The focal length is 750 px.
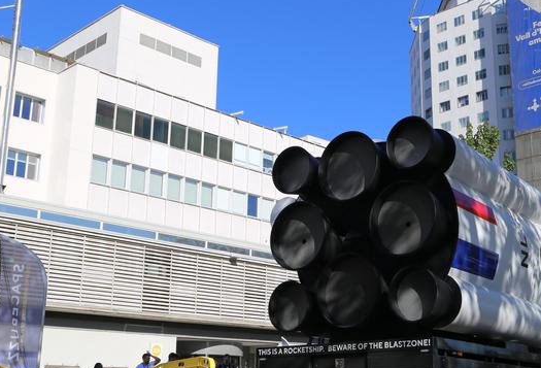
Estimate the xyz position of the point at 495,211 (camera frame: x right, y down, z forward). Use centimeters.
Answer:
(314, 39, 1030)

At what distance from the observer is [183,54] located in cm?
4809

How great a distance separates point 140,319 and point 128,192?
8551 millimetres

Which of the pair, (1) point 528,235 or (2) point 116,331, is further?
(2) point 116,331

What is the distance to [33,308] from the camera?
12.2 metres

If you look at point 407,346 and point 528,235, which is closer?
point 407,346

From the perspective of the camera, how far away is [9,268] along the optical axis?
12.4 m

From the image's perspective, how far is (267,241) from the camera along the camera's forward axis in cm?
4044

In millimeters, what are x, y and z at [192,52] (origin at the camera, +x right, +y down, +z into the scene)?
(-4996, -8446, 48289)

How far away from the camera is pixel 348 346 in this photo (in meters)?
9.15

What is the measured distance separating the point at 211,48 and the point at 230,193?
13.8 meters

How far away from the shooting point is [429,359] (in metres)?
8.37

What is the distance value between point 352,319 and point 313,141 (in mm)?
38036

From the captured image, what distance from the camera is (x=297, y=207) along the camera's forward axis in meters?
10.4

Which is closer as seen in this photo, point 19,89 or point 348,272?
point 348,272

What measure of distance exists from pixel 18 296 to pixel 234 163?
27651 mm

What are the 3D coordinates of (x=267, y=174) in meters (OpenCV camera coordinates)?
(-0.16, -0.51, 41.07)

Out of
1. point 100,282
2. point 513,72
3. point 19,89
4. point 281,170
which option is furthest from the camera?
point 513,72

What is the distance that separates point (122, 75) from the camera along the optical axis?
44.7 meters

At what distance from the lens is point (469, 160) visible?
9871mm

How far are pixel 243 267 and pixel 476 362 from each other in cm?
2399

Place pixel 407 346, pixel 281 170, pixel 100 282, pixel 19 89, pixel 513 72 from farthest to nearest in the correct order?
pixel 513 72, pixel 19 89, pixel 100 282, pixel 281 170, pixel 407 346

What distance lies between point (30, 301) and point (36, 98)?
24.6m
